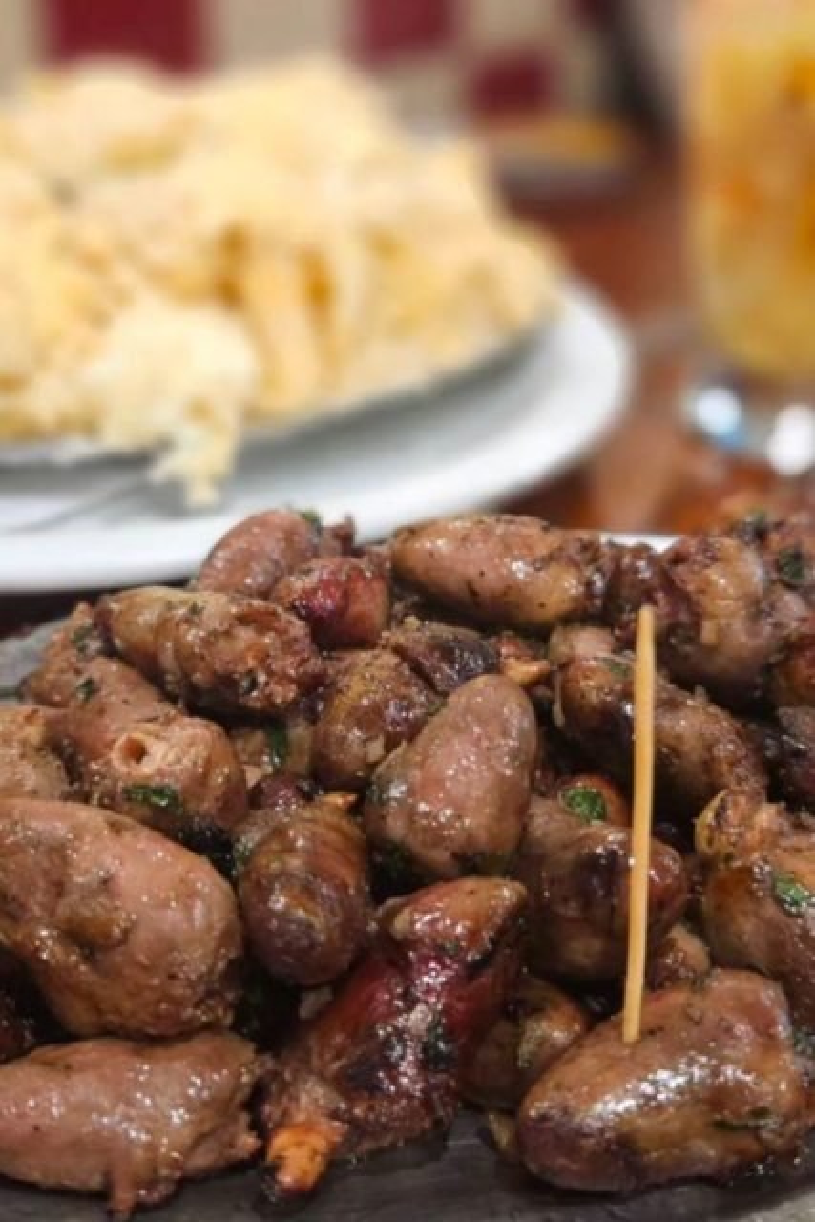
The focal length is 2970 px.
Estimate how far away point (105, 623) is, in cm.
39.5
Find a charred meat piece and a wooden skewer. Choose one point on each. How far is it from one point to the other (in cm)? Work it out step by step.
Charred meat piece: pixel (394, 1032), depth ≈ 34.4 cm
Wooden skewer: pixel (642, 821), depth ≈ 34.5 cm
Difference in the image plane ≈ 3.8 cm
Depth difference = 34.5 − 34.4 = 0.1 cm
Distance = √(difference in the image plane² + depth difference²) = √(3.8² + 0.1²) = 3.8 cm
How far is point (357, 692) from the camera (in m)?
0.369
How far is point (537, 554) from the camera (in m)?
0.396
